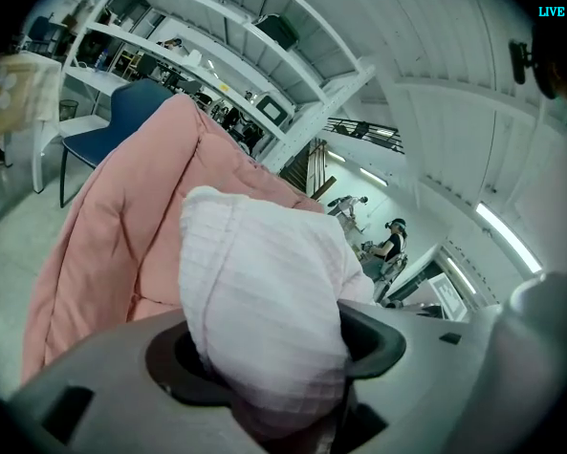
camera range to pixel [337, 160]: 188 inches
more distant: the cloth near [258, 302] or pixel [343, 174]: pixel [343, 174]
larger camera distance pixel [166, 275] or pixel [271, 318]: pixel [166, 275]
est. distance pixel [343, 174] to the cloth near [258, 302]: 207 inches
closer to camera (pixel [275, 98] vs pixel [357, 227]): pixel [275, 98]
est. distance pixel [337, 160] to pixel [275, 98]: 182 inches
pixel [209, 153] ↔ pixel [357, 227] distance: 168 inches
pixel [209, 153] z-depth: 12 inches
